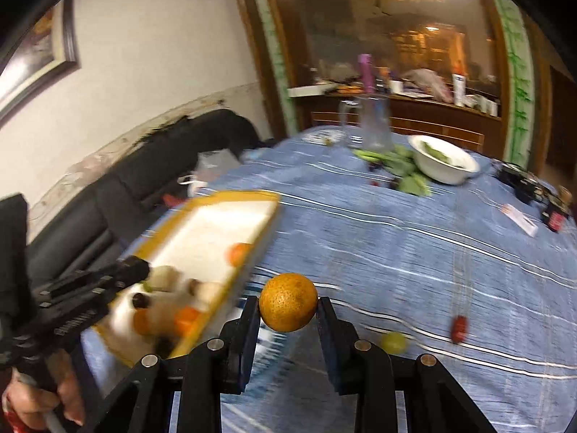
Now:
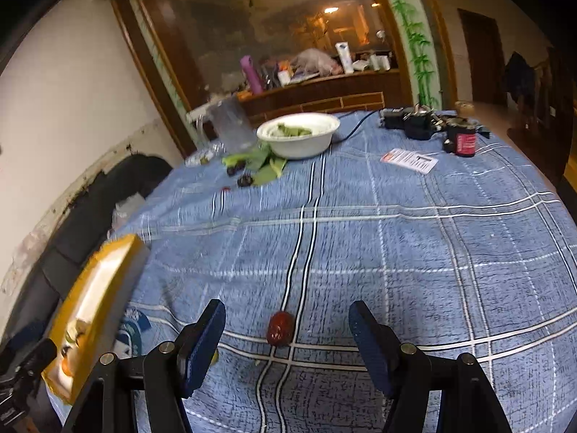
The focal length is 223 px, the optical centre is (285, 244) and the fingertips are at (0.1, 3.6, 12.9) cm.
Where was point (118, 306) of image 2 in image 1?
[247, 269]
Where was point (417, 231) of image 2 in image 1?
[528, 281]
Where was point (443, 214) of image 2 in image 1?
[540, 274]
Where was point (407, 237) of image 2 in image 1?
[523, 283]
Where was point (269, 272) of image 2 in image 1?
[439, 280]
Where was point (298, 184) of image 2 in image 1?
[446, 206]
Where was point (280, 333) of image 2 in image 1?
[463, 335]
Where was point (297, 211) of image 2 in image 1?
[452, 233]
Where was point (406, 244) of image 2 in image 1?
[522, 288]
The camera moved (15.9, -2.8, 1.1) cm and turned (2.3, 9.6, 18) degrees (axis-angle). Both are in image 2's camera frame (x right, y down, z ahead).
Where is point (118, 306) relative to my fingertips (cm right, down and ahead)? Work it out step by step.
Same point in image 1: (247, 269)
Lens distortion: too large to triangulate
Estimated depth ≈ 23.6 cm
Right of the camera ≈ -23.2 cm
Down from the camera ≈ 8.6 cm
Offset = (right, down, depth) - fingertips = (-23.2, 8.6, 23.6) - (0.1, 3.6, 12.9) = (-23.3, 5.0, 10.7) cm
Is that point where the fingertips would close? no
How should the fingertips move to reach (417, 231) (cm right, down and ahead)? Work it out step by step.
Same point in image 1: (528, 281)
Lens distortion: too large to triangulate
Estimated depth ≈ 19.4 cm
Right of the camera ≈ 13.1 cm
Down from the camera ≈ -1.3 cm
Offset = (right, down, depth) - fingertips = (13.1, -1.3, 19.4) - (0.1, 3.6, 12.9) = (13.0, -4.9, 6.5) cm
Is that point where the fingertips would close? no
